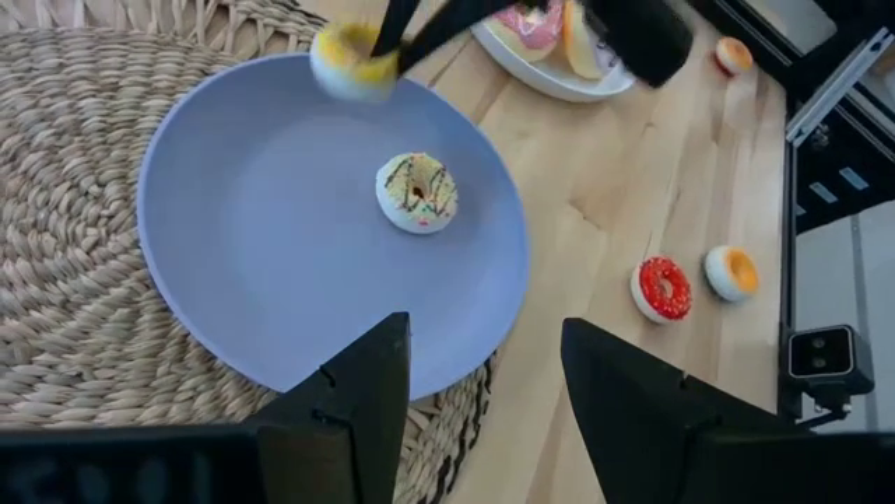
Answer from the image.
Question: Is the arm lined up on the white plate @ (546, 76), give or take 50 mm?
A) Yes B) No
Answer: B)

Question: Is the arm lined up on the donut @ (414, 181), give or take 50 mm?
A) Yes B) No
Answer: A)

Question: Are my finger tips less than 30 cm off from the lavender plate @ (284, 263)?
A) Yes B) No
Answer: A)

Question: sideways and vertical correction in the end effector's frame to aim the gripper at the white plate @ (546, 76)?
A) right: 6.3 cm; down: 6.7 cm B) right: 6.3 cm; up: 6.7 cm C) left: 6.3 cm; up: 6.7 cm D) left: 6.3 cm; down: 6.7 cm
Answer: B)

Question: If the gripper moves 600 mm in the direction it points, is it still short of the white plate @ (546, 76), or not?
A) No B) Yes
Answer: A)

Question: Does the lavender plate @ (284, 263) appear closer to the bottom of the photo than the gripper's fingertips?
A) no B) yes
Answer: A)

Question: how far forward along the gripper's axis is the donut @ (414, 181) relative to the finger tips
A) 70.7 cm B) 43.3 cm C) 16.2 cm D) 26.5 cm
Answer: C)

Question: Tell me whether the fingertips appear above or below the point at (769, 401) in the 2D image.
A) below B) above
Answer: B)

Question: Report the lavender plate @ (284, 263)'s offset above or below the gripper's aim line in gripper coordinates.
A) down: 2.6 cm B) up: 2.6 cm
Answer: A)

